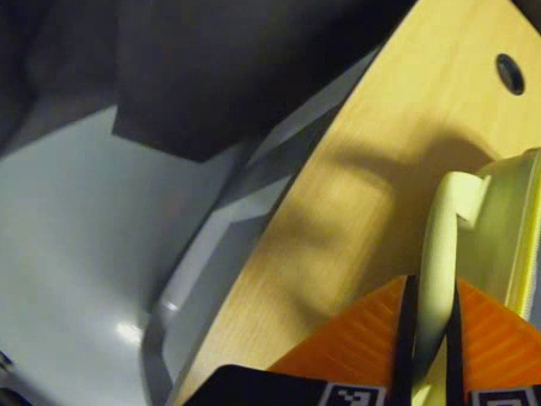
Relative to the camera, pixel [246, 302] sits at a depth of 231mm.
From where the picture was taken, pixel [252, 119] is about 878mm away.
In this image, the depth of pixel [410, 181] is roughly 287mm.
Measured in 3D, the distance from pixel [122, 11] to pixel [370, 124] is 566mm.
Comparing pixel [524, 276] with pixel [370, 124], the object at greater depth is pixel [370, 124].
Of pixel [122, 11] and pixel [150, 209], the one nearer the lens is pixel [122, 11].
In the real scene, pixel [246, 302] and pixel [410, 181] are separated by 164mm, point to point.
